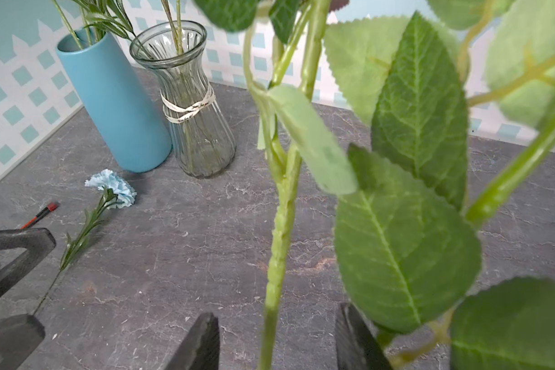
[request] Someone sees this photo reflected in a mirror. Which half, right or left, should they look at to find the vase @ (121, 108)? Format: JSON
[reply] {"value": "right"}
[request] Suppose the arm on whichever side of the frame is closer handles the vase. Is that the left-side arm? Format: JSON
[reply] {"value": "yes"}
